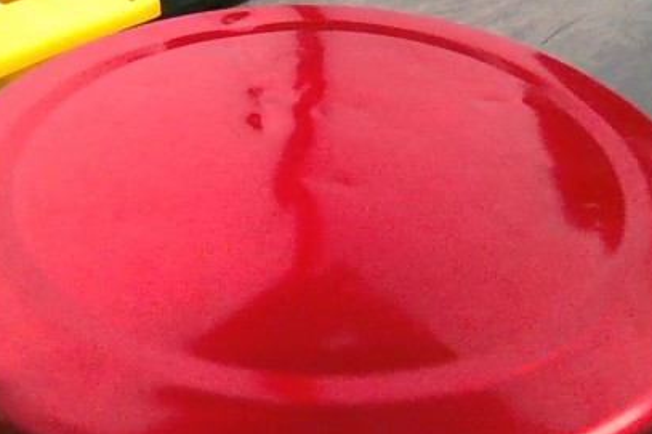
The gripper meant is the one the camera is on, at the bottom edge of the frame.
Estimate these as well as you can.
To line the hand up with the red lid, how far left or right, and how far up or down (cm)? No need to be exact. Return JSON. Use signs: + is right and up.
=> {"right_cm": 0, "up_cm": 5}
